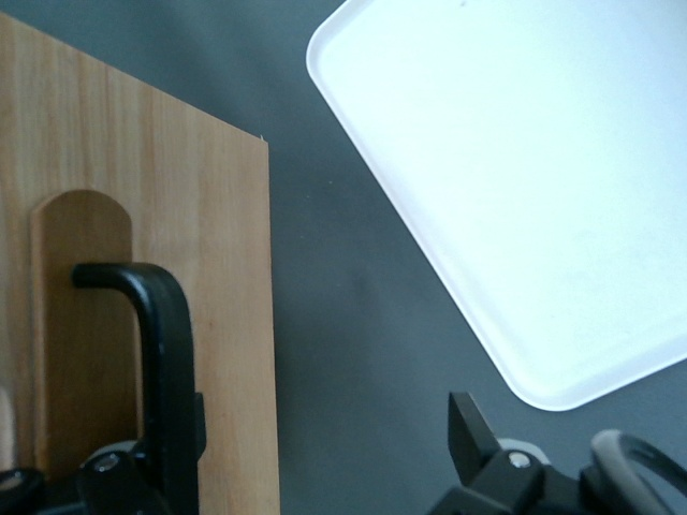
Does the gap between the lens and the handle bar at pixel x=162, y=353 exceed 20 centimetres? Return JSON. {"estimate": false}
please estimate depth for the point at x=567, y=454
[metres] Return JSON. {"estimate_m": 0.32}
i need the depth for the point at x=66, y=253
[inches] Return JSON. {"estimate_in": 5}
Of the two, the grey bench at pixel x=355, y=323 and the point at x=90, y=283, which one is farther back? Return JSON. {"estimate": "grey bench at pixel x=355, y=323"}
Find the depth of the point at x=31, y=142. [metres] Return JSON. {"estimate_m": 0.12}
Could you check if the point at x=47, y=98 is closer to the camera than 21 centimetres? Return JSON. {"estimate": true}
